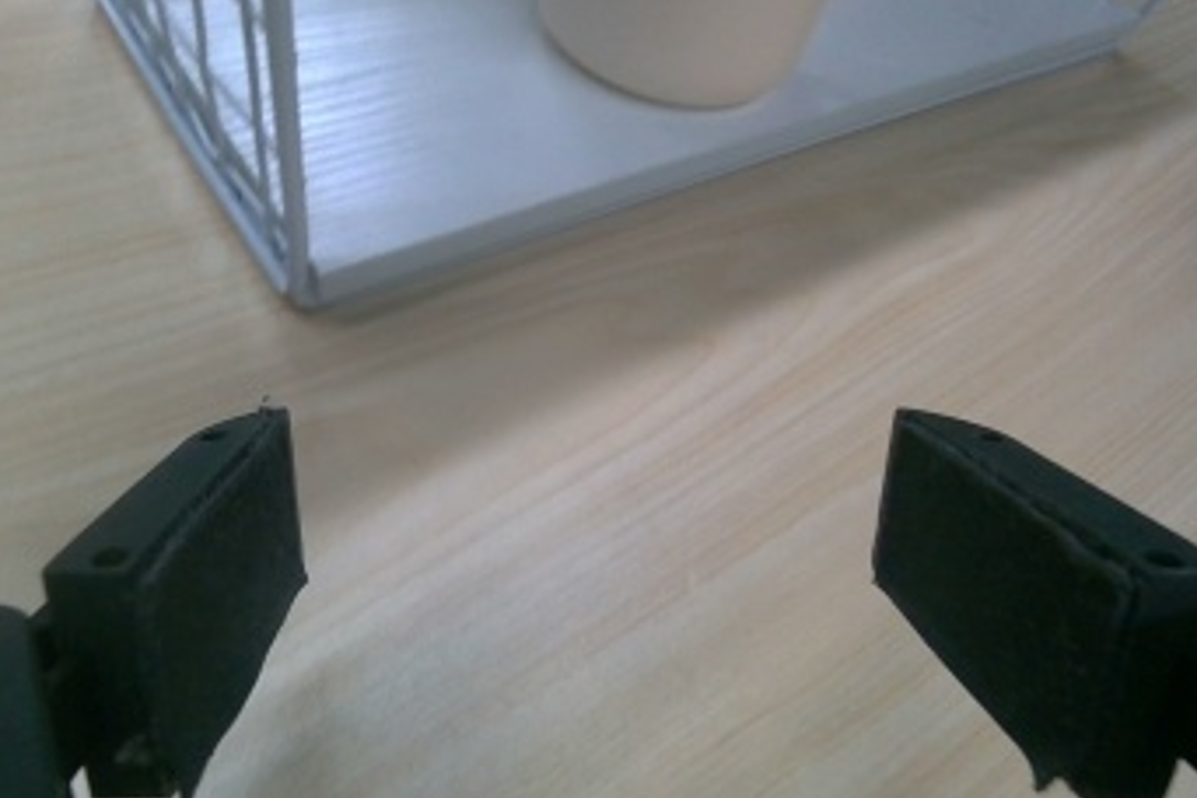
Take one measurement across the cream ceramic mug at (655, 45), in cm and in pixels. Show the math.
Real span: about 7.2 cm
Endpoints: (561, 45), (803, 45)
Span in the image = 803 - 561 = 242 px
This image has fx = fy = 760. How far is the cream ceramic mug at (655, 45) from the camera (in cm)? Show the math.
Depth = focal length * real span / span in the image = 760 * 7.2 / 242 = 22.6 cm
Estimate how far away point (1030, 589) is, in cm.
7.3
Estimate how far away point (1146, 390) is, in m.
0.21
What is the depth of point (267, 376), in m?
0.17
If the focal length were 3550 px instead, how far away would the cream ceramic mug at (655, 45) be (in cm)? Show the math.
Depth = focal length * real span / span in the image = 3550 * 7.2 / 242 = 105.6 cm
